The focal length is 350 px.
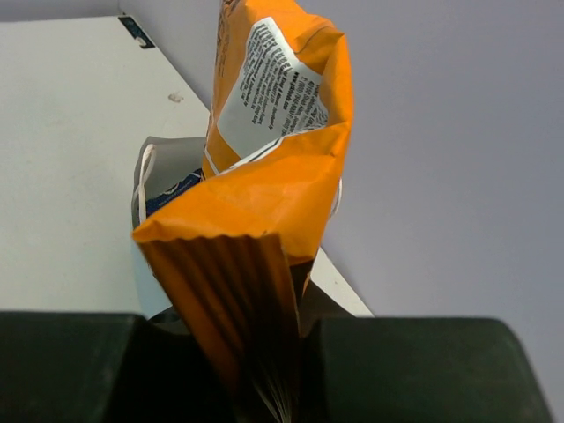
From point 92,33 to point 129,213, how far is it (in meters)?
0.455

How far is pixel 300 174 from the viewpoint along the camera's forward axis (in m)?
0.078

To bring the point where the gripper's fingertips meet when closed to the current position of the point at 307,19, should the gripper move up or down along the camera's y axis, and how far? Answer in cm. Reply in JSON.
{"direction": "up", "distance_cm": 9.9}

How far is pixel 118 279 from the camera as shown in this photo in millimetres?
508

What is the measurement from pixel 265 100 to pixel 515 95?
370mm

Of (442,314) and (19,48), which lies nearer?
(442,314)

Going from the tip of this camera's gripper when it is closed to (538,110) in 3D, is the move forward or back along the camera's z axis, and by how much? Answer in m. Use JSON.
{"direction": "forward", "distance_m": 0.223}

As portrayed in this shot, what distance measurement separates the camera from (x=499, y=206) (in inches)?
17.25

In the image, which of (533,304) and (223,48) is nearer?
(223,48)

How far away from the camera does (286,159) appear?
0.268 ft

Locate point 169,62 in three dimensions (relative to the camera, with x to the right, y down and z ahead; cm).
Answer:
(-25.8, -35.4, 78.5)

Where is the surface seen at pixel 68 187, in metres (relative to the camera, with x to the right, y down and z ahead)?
(-0.342, -0.047, 0.547)

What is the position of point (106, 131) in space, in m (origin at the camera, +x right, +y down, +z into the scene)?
(-0.322, -0.156, 0.627)

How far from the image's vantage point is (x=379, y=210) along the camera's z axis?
22.36 inches

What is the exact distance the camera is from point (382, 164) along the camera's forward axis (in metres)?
0.533

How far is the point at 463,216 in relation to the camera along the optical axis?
18.66 inches

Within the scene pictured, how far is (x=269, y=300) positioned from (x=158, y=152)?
30.5 centimetres

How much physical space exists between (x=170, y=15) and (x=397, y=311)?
75.3 cm

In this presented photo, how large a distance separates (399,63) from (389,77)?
23 millimetres

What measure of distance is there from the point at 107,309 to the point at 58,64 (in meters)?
0.495

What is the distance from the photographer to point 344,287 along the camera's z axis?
0.666 meters

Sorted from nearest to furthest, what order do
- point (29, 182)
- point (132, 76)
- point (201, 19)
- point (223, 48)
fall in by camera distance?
1. point (223, 48)
2. point (29, 182)
3. point (201, 19)
4. point (132, 76)

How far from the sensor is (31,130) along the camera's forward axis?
0.569m

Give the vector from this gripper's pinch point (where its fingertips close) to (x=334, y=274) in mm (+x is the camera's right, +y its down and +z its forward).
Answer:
(108, 96, 523)

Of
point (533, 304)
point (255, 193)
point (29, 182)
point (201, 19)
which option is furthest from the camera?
point (201, 19)

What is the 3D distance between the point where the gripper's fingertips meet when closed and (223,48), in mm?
119

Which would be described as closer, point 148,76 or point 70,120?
point 70,120
